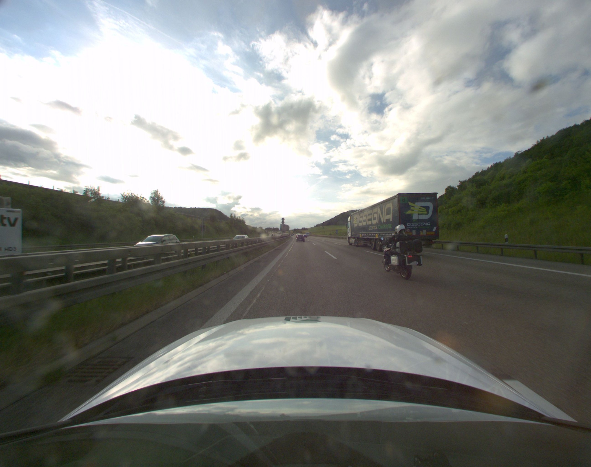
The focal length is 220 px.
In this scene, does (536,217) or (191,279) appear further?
(536,217)

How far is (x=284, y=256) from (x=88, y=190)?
116 ft

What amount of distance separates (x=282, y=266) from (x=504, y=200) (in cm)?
3111

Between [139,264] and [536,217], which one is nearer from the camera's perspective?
[139,264]

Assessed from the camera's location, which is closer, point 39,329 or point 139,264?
point 39,329

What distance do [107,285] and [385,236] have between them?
1626cm

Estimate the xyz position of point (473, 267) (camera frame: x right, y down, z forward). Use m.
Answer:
(7.44, 1.48, 9.45)

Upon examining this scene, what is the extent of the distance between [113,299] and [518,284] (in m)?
9.80

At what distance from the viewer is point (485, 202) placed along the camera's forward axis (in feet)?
102

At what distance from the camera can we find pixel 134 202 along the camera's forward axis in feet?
136

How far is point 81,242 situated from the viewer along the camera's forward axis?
81.6 feet

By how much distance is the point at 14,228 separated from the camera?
36.4 ft

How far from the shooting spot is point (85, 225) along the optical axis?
26.0 meters

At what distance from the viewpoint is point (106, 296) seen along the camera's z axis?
3.80m

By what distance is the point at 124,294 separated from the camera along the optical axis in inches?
155

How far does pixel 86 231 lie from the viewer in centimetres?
2674

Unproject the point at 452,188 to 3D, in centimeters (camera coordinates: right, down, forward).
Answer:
(2813, -785, 4058)

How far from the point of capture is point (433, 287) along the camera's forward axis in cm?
599

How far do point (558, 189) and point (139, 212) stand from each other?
179 ft

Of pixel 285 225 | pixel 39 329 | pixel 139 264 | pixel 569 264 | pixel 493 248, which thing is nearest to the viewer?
pixel 39 329

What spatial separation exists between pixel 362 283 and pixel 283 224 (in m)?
48.3

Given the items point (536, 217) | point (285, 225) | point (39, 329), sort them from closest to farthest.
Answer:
point (39, 329)
point (536, 217)
point (285, 225)

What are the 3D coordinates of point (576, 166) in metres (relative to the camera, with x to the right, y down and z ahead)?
(28.97, -6.82, 23.16)
